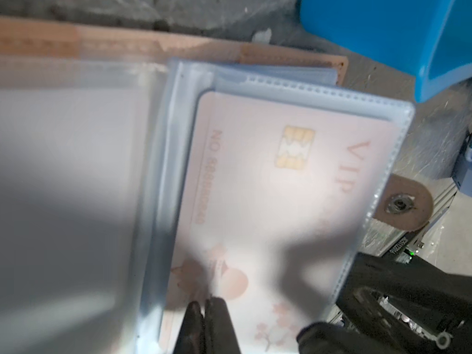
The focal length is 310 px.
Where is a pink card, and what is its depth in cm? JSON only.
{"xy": [286, 169], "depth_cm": 8.4}
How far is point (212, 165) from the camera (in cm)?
8.1
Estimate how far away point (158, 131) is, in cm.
7.8
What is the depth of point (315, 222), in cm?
9.1
